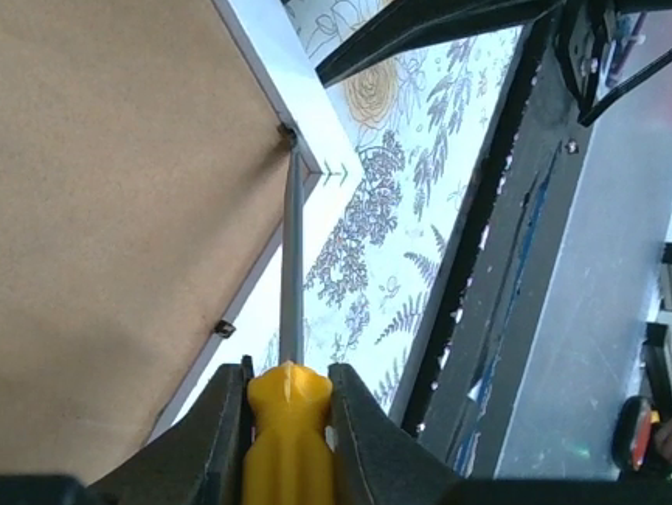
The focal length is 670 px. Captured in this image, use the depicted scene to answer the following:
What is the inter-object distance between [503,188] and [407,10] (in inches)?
9.19

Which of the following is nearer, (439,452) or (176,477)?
(176,477)

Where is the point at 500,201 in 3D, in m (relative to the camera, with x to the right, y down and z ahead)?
(0.095, -0.029, 0.396)

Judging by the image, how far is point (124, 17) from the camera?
14.9cm

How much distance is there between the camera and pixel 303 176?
0.209 m

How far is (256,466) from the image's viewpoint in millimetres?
100

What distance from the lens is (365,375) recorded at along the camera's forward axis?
0.961 feet

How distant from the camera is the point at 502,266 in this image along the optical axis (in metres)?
0.412

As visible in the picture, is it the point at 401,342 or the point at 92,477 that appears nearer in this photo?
the point at 92,477

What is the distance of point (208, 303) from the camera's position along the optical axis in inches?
7.08

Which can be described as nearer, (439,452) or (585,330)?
(439,452)

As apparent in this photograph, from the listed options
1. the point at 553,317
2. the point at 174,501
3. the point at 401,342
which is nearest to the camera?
the point at 174,501

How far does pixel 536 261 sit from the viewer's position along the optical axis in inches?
17.88

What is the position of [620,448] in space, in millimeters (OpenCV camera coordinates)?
(311, 215, 735)

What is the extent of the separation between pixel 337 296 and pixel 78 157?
142 millimetres

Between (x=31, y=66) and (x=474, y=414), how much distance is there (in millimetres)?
328

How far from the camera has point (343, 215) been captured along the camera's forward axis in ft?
0.875

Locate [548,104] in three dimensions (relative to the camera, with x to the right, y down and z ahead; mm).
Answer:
(137, -95, 443)

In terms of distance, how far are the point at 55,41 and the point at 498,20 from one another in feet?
0.444

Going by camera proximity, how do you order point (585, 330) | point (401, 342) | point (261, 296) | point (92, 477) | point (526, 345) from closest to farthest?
point (92, 477)
point (261, 296)
point (401, 342)
point (526, 345)
point (585, 330)

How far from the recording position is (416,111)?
30.4cm

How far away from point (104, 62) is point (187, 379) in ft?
0.268

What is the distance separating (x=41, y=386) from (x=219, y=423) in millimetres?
62
